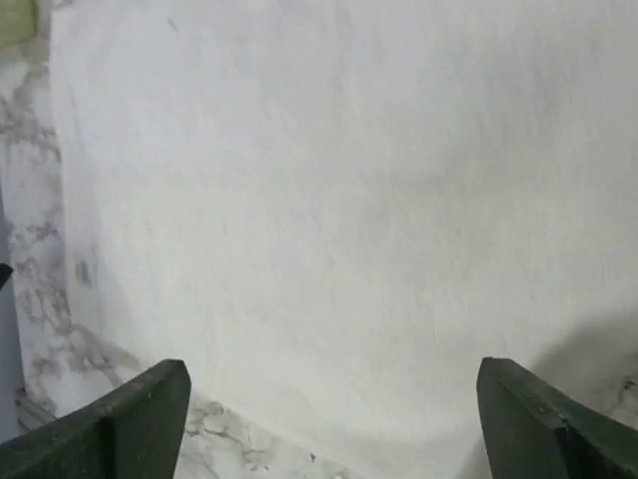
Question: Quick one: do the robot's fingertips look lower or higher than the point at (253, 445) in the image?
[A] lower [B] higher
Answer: B

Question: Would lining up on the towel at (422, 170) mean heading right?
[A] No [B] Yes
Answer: B

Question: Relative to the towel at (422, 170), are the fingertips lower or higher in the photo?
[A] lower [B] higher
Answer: A

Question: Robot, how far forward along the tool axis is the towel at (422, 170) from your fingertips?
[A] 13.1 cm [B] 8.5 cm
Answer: A

